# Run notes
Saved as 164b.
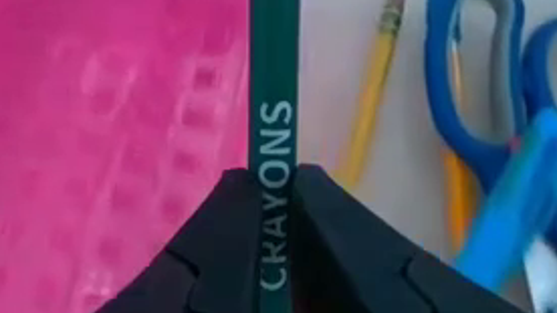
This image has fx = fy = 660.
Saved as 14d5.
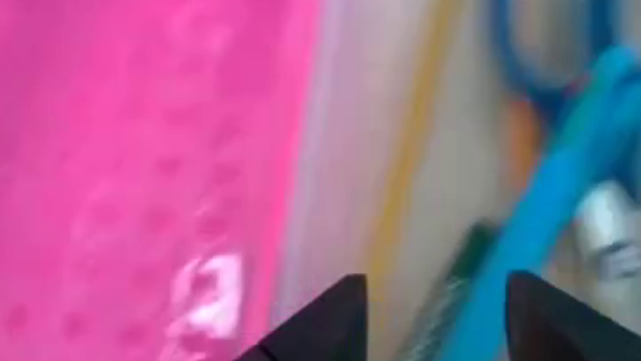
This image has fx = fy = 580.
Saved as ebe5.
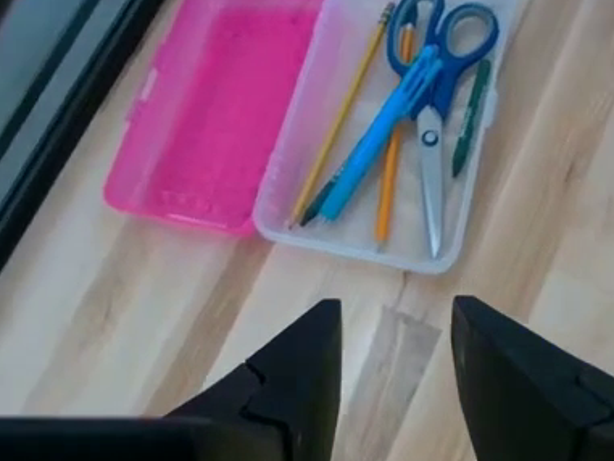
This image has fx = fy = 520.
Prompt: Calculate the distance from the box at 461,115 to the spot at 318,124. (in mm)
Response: 100

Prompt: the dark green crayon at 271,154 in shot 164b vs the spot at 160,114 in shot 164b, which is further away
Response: spot at 160,114 in shot 164b

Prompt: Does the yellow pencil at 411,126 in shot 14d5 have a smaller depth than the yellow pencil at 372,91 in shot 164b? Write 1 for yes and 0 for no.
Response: 1

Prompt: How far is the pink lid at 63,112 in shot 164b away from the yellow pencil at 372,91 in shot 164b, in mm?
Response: 108

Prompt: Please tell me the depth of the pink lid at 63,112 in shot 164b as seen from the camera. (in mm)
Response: 225

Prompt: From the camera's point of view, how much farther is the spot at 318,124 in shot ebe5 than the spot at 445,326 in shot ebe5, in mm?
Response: 66

